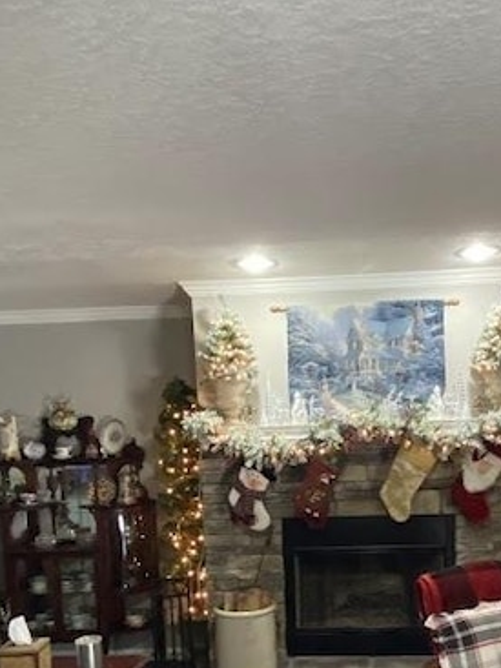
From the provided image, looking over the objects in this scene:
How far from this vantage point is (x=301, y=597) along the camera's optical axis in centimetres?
446

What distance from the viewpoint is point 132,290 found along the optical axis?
4.86 metres

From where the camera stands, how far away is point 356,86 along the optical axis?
215cm

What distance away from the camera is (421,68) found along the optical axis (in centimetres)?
204

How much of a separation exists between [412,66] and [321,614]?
3445 millimetres

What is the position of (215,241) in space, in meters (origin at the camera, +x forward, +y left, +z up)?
(3.72, 0.15, 0.40)

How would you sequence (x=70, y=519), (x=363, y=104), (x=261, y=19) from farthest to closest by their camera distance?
(x=70, y=519) → (x=363, y=104) → (x=261, y=19)

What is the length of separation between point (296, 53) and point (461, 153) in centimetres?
85

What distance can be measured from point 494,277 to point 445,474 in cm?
120

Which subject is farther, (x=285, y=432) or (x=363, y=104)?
(x=285, y=432)

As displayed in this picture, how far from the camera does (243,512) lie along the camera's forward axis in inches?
173

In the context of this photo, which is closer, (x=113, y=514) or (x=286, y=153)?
(x=286, y=153)

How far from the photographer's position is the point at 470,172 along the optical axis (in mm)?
2768

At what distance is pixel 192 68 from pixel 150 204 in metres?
1.13

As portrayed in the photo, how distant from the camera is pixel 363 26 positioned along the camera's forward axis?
6.13 feet

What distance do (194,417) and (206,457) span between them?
0.29m

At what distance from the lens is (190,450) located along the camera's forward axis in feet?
15.8

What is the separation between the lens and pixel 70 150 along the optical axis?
263 cm

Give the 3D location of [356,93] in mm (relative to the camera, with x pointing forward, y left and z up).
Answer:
(2189, -303, 630)

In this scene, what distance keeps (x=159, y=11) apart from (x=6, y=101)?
2.13ft

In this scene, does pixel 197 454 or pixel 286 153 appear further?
pixel 197 454

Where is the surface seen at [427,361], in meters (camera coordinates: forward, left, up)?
(4.46, -1.09, -0.18)

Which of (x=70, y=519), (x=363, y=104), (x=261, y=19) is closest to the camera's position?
(x=261, y=19)
